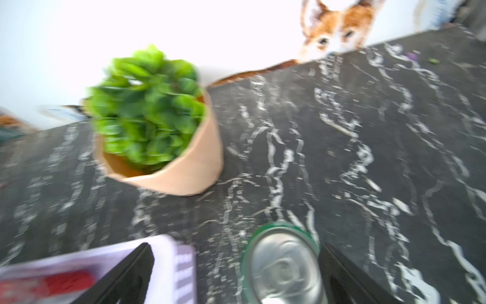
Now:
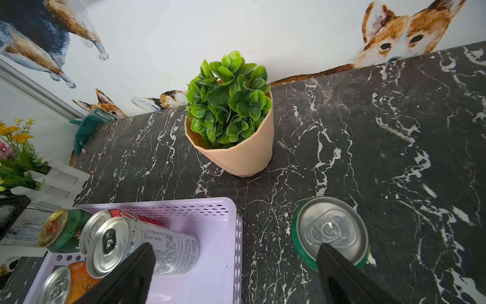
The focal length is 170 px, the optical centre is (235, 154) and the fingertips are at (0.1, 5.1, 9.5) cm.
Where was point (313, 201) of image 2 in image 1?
[265, 232]
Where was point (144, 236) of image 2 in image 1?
out of view
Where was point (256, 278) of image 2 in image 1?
out of view
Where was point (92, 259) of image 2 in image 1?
out of view
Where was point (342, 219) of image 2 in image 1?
[296, 253]
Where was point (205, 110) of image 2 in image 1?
[120, 124]
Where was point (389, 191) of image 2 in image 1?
[340, 190]
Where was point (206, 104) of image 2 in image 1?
[119, 116]
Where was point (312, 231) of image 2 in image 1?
[264, 277]
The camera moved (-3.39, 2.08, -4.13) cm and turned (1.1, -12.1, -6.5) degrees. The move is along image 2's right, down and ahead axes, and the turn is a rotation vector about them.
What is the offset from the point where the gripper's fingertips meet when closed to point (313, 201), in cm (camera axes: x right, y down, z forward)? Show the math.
In image 1: (265, 232)
Lens distortion: small
Without the rotation = (265, 232) rotated by (-1.1, 12.1, 6.5) degrees = (294, 246)
Disparity in y = 246 − 201 = 45 px
Pixels from centre = 246 − 154 = 92 px
Depth = (focal length × move down − pixels from centre × move ahead) / disparity = (170 × 2.08 − 92 × (-4.13)) / 45 = (353.6 − (-379.96)) / 45 = 733.56 / 45 = 16.3 cm
Right of the camera ≈ 7.5 cm
Down from the camera ≈ 4.2 cm
From the fingertips = (right, down, depth) − fingertips = (7.5, 4.2, 16.3) − (0.1, 5.1, 9.5) = (7.4, -0.9, 6.8) cm
Between the fingers? no
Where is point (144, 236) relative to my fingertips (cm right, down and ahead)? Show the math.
In image 1: out of view, so can't triangulate
Depth ≈ 19.3 cm
Right of the camera ≈ -10.4 cm
Down from the camera ≈ 8.7 cm
From the fingertips = (right, down, depth) − fingertips = (-10.4, 8.7, 19.3) − (0.1, 5.1, 9.5) = (-10.5, 3.6, 9.8) cm
Between the fingers? no
